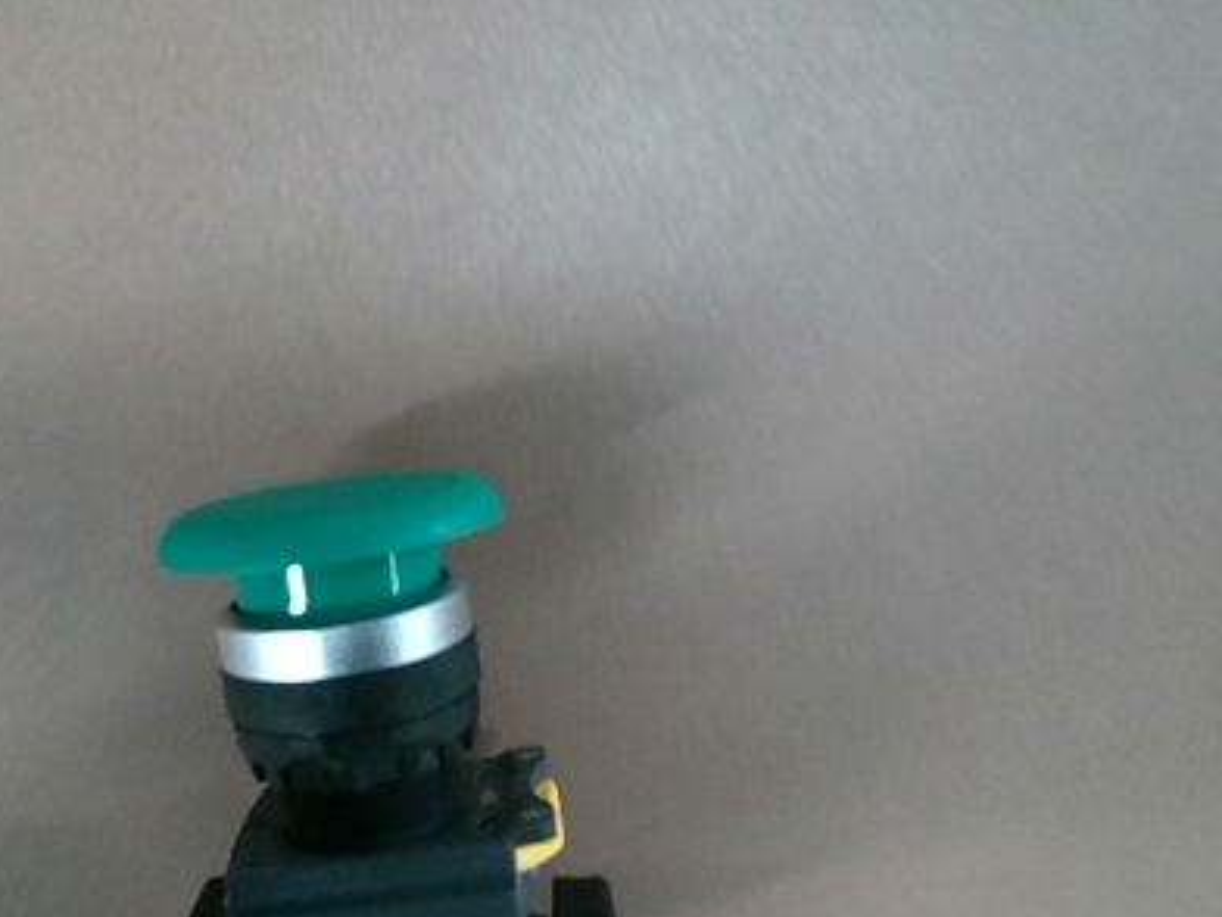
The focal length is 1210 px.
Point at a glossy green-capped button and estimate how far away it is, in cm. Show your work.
Location: (322, 550)
Edge pixels: (177, 571), (477, 531)
Apparent size = √((477 - 177)² + (571 - 531)²) = 303 px
True size ≈ 3.4 cm
Distance = focal length × true size / apparent size = 1210 × 3.4 / 303 = 13.6 cm
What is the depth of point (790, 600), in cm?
17.2
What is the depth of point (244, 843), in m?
0.142
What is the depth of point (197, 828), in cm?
17.7
